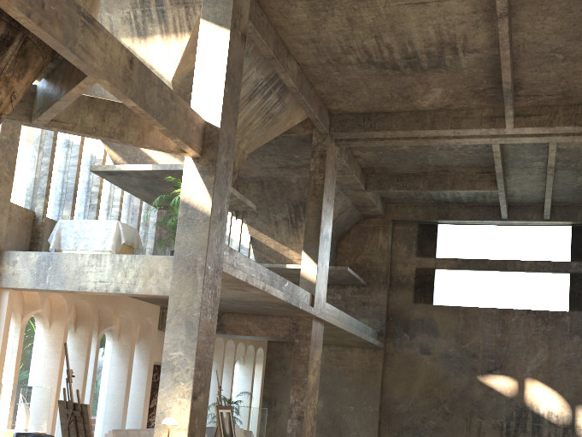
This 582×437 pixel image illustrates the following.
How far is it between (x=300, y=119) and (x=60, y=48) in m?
11.4

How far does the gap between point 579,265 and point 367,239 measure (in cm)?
757

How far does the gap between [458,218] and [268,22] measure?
571 inches

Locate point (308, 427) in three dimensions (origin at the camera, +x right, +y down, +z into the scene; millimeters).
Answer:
(443, 5362, 18971)

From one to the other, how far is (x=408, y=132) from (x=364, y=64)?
9.86 ft

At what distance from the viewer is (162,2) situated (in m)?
14.8

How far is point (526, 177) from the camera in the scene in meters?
24.4

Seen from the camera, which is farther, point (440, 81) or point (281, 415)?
point (281, 415)

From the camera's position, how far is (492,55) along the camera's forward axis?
16527 millimetres

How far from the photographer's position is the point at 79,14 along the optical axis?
953 centimetres

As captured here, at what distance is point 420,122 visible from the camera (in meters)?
19.7

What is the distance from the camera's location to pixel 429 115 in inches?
776

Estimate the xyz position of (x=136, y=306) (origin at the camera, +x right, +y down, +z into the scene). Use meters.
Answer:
(-3.91, 2.22, 18.73)

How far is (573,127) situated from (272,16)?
8.01 metres

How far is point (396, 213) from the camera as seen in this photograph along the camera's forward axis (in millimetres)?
28833

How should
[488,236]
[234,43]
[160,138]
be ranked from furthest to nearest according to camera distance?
[488,236] > [234,43] > [160,138]

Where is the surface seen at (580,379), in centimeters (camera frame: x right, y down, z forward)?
(996, 553, 2575)

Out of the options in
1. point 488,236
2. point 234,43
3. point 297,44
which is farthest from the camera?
point 488,236

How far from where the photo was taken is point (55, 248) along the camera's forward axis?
47.9ft

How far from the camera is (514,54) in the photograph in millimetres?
16409

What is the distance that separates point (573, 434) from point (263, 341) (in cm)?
1127

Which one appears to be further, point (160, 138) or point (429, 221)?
point (429, 221)

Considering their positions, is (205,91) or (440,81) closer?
(205,91)
